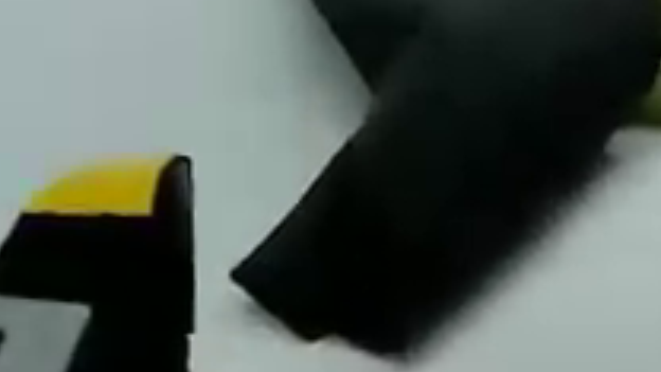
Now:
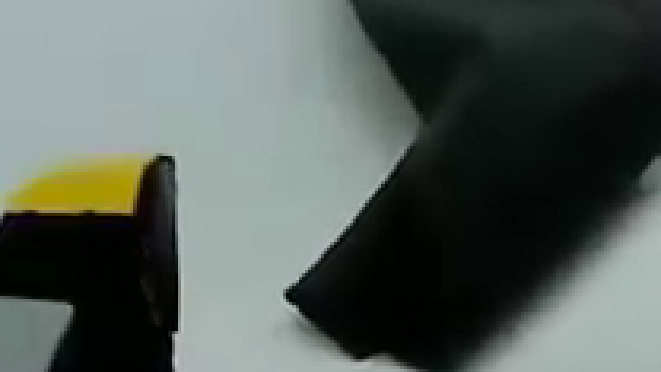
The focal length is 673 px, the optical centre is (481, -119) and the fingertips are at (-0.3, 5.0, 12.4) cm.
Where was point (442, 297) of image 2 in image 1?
[397, 276]
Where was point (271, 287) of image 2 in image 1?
[223, 269]
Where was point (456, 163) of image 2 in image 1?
[408, 138]
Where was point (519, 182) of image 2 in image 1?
[472, 157]
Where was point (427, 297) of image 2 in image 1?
[380, 276]
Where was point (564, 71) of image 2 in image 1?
[516, 41]
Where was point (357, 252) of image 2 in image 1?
[304, 231]
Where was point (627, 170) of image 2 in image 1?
[589, 142]
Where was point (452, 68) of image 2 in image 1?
[402, 40]
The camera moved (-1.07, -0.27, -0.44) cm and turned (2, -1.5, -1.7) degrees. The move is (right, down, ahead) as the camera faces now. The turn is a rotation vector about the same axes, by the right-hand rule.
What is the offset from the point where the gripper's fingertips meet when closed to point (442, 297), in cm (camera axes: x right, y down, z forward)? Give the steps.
Match in image 1: (397, 276)
Lens distortion: too large to triangulate
Depth ≈ 15.3 cm
Right of the camera ≈ -1.0 cm
Down from the camera ≈ 11.0 cm
Offset = (right, down, depth) − fingertips = (-1.0, 11.0, 15.3) − (-0.3, 5.0, 12.4) = (-0.7, 6.0, 2.9) cm
Would the fingertips close on that exact spot? no
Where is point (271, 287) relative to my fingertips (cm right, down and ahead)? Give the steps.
Match in image 1: (223, 269)
Lens distortion: too large to triangulate
Depth ≈ 15.8 cm
Right of the camera ≈ -5.9 cm
Down from the camera ≈ 11.5 cm
Offset = (right, down, depth) − fingertips = (-5.9, 11.5, 15.8) − (-0.3, 5.0, 12.4) = (-5.6, 6.5, 3.4) cm
Would the fingertips close on that exact spot? no
